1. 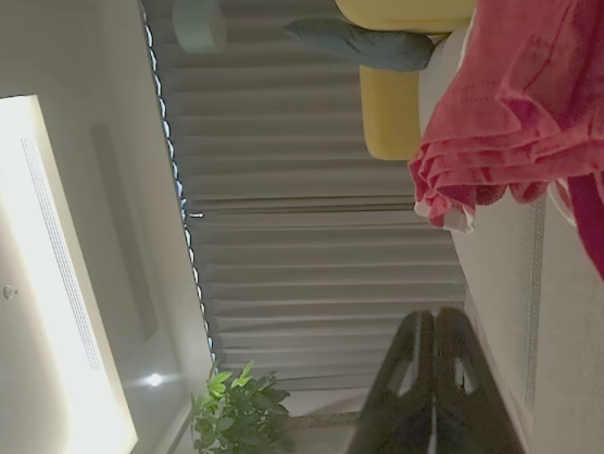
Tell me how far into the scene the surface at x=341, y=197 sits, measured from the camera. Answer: 3.95 m, roughly.
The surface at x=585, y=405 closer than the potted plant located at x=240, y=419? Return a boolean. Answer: true
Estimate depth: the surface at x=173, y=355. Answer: The camera is 4.53 m from the surface at x=173, y=355.
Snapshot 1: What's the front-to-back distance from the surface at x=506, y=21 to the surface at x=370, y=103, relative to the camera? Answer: By about 2.72 m.
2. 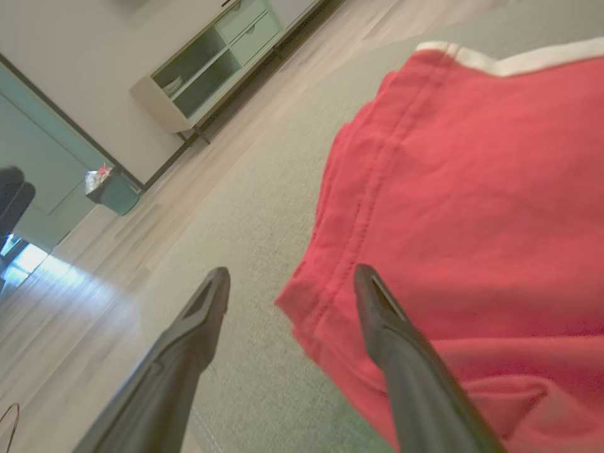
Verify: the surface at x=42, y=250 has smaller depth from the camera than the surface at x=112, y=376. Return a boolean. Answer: false
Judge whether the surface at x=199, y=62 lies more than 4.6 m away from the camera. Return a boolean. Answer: false
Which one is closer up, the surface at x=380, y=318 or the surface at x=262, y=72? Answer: It looks like the surface at x=380, y=318 is nearer.
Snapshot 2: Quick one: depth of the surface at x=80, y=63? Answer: Looks like 1.76 m.
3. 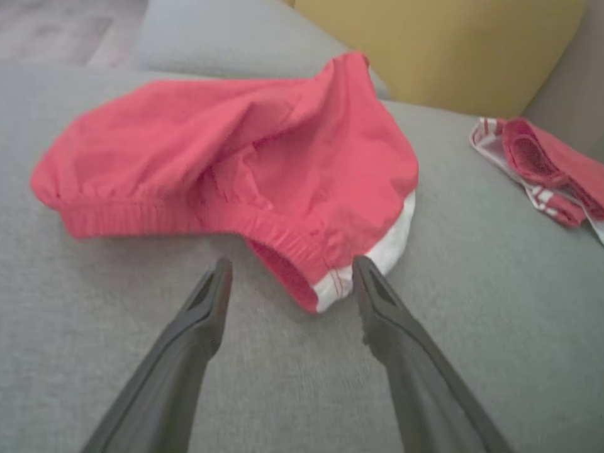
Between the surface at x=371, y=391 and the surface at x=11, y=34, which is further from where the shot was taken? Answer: Probably the surface at x=11, y=34.
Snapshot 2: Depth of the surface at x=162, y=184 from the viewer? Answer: I'd estimate 2.02 m.
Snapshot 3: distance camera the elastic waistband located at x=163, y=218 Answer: Around 0.15 m.
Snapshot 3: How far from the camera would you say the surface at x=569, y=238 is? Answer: Its depth is about 0.30 m.
